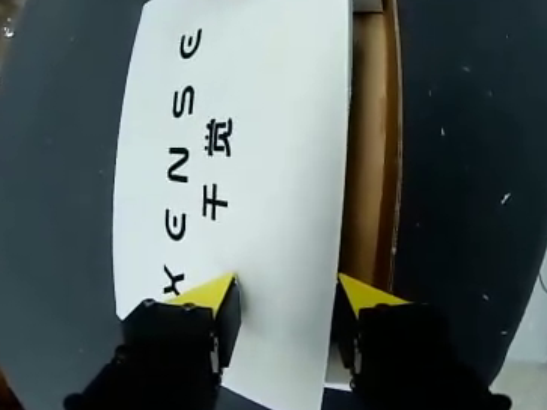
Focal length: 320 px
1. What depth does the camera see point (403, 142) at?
148 millimeters
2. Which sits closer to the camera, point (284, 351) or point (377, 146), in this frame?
Point (284, 351)
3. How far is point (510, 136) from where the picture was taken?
127 millimeters
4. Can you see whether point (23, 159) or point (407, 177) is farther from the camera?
Point (23, 159)
